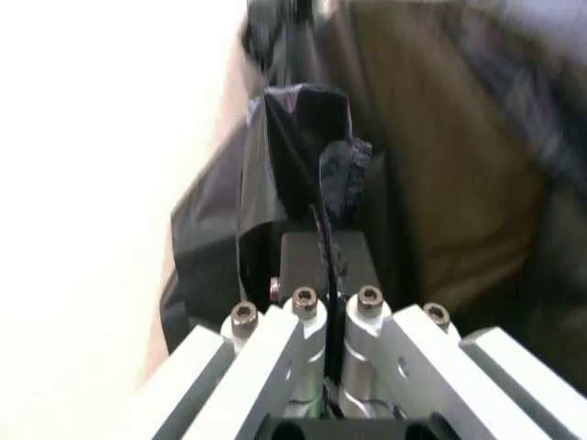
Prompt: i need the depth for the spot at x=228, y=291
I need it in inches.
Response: 9.9 inches.

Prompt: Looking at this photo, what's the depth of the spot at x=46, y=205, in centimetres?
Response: 21.7 centimetres.

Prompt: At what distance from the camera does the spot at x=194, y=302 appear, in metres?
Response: 0.257 metres.

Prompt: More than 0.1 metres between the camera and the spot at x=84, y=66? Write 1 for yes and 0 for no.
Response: 1

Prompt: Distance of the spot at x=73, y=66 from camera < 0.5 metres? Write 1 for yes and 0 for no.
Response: 1

